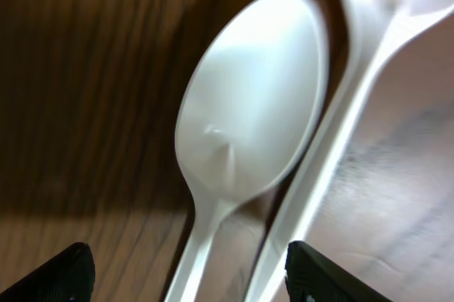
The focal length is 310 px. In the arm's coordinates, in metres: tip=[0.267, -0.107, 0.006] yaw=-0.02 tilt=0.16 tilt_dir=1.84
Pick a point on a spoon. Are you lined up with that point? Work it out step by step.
Spoon: at (251, 104)
Spot straight below the gripper: (186, 233)
Error right in the picture ≈ 0.020 m
Error up in the picture ≈ 0.048 m
Picture right, in the arm's axes = (cos(yaw), sin(yaw)) = (cos(-0.02), sin(-0.02)) = (1.000, -0.020)
Picture up, in the arm's axes = (-sin(yaw), cos(yaw)) = (0.020, 1.000)
Move = error right · picture right + error up · picture up = 0.020 · (1.000, -0.020) + 0.048 · (0.020, 1.000) = (0.021, 0.048) m
Target = tip + move = (0.267, -0.107) + (0.021, 0.048) = (0.288, -0.059) m
Length of the move = √(0.021² + 0.048²) = 0.052 m
Lined up (within 0.02 m)? 0.052 ≥ 0.02, so no
